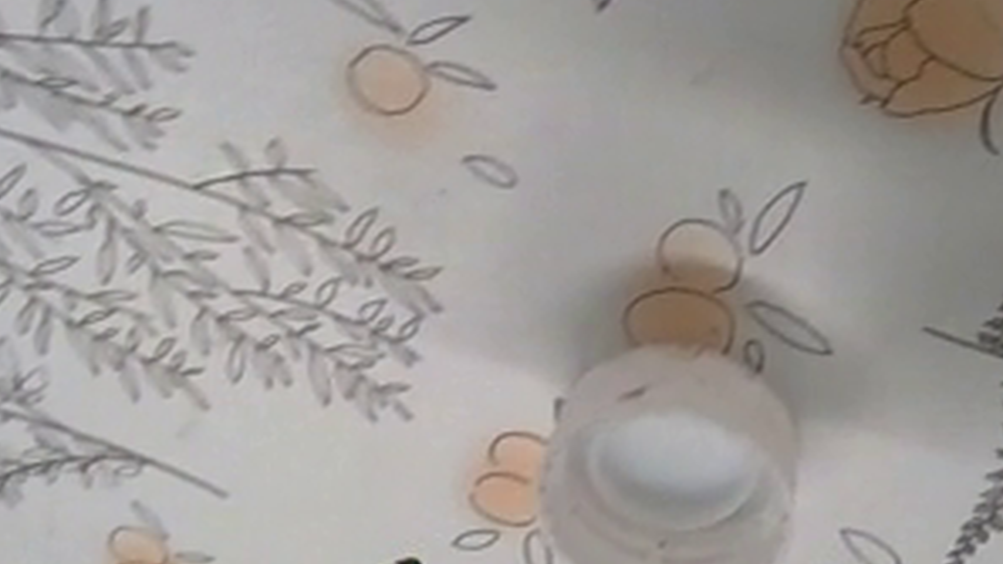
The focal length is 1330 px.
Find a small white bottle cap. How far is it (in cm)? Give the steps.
Position in the image: (670, 457)
Edges: (549, 460), (790, 491)
Apparent size = sqrt((790 - 549)^2 + (491 - 460)^2) = 243 px
True size ≈ 3.0 cm
Depth = focal length * true size / apparent size = 1330 * 3.0 / 243 = 16.4 cm
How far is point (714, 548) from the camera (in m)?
0.176
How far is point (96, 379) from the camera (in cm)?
17.5
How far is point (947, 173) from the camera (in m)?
0.140
